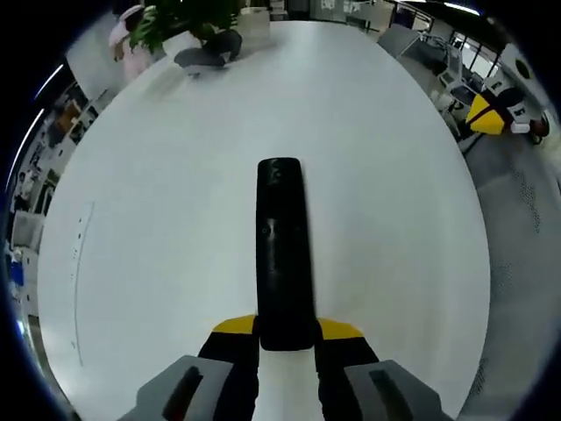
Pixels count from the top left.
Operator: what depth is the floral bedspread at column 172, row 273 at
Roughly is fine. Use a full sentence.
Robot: I can't find the floral bedspread in this picture.
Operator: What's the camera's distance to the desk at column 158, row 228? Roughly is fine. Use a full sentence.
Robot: The range from the camera to the desk at column 158, row 228 is 6 in.
